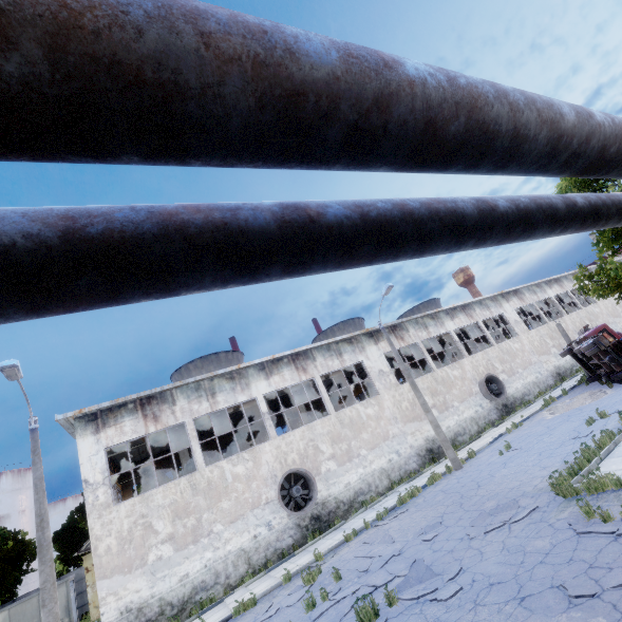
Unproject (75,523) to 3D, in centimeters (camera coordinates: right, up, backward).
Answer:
(-2287, -2061, -3415)

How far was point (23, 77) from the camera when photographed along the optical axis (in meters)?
0.94

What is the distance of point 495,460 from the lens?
51.9ft

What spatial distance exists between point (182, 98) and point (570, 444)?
55.6 feet

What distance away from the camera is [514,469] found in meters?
13.3

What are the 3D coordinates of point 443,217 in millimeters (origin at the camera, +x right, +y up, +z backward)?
(1211, 864, -3037)

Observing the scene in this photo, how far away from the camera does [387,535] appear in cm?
1258

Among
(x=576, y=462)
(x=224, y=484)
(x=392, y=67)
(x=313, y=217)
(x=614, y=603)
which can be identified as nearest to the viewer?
(x=392, y=67)

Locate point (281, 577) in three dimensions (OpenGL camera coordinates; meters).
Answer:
(-1.20, -10.98, -14.29)

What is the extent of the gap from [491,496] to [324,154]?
45.2ft

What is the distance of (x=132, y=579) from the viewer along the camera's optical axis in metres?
14.8

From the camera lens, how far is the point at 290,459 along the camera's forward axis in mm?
19352

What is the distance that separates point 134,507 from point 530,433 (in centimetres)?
2001

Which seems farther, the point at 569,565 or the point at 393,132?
the point at 569,565

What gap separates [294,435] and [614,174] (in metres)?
19.3

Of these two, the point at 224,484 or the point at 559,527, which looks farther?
the point at 224,484

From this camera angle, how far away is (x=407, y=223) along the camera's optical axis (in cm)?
280

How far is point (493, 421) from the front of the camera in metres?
25.8

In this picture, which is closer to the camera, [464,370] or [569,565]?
[569,565]

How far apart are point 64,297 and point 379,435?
2249 centimetres

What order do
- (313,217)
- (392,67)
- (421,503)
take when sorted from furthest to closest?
(421,503) → (313,217) → (392,67)

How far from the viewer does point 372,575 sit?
10050mm

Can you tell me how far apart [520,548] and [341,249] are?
900 cm
